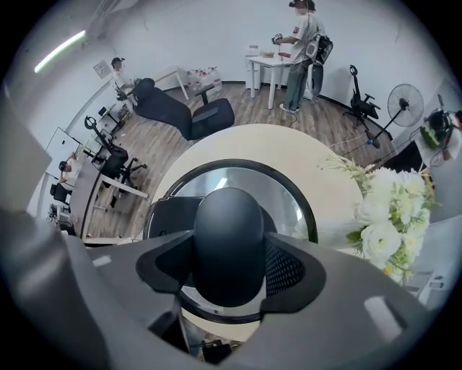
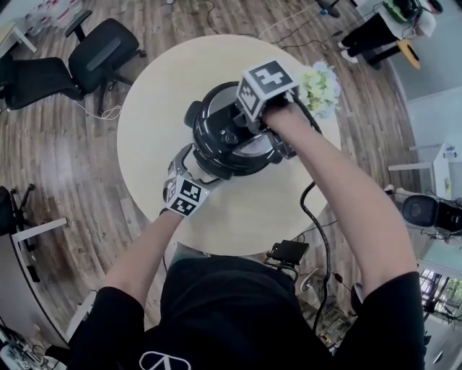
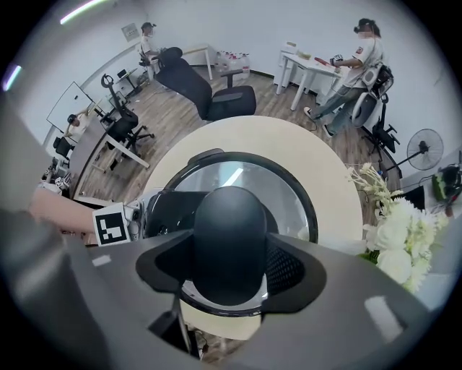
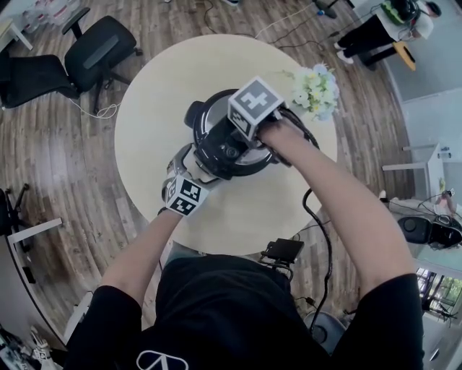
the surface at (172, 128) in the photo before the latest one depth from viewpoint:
1.56 meters.
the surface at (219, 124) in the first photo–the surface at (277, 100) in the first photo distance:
1.60 meters.
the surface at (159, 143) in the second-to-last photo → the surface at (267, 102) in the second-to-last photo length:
1.89 meters.
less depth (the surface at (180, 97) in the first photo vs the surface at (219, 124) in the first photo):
The surface at (219, 124) in the first photo.
